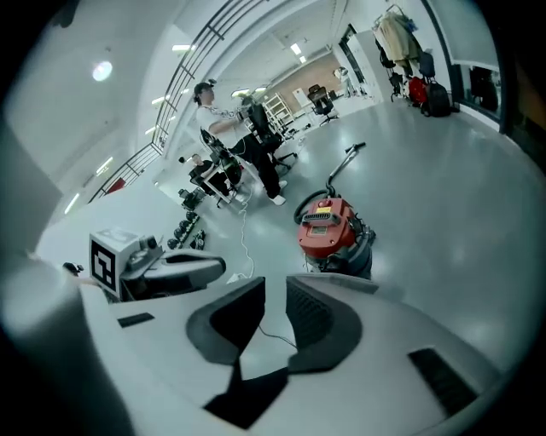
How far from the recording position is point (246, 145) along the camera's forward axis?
4.339 ft

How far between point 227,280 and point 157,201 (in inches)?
144.36

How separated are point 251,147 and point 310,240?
1.277 metres

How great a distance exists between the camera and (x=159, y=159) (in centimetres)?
469.5

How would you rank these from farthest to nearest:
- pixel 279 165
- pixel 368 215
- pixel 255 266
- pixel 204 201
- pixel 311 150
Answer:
pixel 204 201
pixel 279 165
pixel 311 150
pixel 255 266
pixel 368 215

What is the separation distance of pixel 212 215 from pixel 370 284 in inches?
133.58

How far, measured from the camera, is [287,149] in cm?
276.1

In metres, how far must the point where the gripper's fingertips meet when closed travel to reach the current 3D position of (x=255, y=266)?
1.151

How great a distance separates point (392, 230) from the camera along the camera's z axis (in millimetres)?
621

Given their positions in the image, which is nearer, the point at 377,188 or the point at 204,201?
the point at 377,188

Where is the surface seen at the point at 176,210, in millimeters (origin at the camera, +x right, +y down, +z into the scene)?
(-3099, -83, 3576)

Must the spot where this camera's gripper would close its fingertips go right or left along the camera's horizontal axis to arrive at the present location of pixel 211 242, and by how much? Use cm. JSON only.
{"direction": "left", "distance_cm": 108.5}

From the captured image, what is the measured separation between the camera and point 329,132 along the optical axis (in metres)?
2.069

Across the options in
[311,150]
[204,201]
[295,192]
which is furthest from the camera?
[204,201]

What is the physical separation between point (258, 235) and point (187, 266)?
128.9 cm

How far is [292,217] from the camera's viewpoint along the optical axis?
1.271m

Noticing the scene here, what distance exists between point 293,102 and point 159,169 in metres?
7.727

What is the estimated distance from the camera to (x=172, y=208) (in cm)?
349.1

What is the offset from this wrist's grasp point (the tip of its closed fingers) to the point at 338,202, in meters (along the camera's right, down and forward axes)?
(0.279, -0.100, 0.397)

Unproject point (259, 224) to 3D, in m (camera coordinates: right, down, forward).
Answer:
(-0.160, 0.134, 1.551)

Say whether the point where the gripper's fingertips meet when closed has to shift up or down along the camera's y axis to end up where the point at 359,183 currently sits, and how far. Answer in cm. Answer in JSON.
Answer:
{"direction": "up", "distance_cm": 31.5}

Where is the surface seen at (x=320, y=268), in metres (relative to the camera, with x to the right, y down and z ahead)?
(0.186, 0.218, 0.468)

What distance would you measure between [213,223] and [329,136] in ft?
9.338

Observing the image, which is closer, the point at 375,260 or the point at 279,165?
the point at 375,260

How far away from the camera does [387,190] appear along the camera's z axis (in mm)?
778

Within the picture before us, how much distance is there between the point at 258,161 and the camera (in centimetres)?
141.5

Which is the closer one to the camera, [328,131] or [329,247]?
[329,247]
